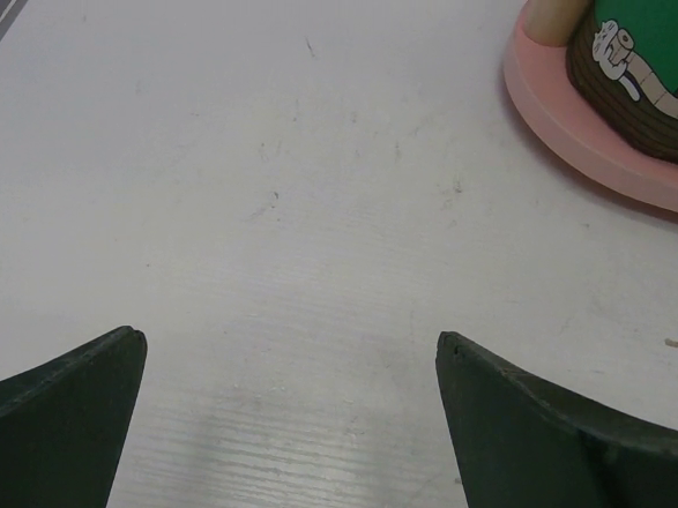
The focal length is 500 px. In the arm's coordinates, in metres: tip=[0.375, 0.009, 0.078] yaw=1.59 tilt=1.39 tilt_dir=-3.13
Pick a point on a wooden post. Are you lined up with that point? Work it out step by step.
Wooden post: pixel (553, 31)
Where the gripper would land if lowered vertically: (288, 405)
Offset right in the picture: about 0.138 m
Offset up in the picture: about 0.190 m
Picture right, in the arm's axes = (cos(yaw), sin(yaw)) = (cos(1.59), sin(1.59)) = (-0.019, 1.000)
Picture up, in the arm's axes = (-sin(yaw), cos(yaw)) = (-1.000, -0.019)
Move = offset right * picture right + offset up * picture up = 0.138 * (-0.019, 1.000) + 0.190 * (-1.000, -0.019) = (-0.193, 0.134) m
New position = tip + move = (0.375, 0.009) + (-0.193, 0.134) = (0.182, 0.143) m
Distance to move = sqrt((-0.193)^2 + 0.134^2) = 0.235 m
Lined up (within 0.02 m)? 0.235 >= 0.02, so no
